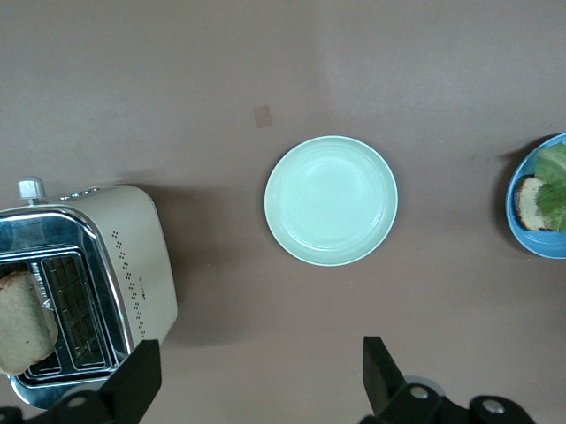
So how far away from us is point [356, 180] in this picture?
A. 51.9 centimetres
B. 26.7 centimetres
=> A.
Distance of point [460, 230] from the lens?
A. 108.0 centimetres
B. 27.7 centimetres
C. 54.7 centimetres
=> C.
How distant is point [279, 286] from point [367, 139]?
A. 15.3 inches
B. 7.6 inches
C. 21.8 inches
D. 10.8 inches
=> D.
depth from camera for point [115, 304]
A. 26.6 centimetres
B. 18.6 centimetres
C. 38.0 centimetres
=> C.
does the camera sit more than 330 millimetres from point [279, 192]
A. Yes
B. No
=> A.
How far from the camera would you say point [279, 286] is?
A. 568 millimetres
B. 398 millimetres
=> A.
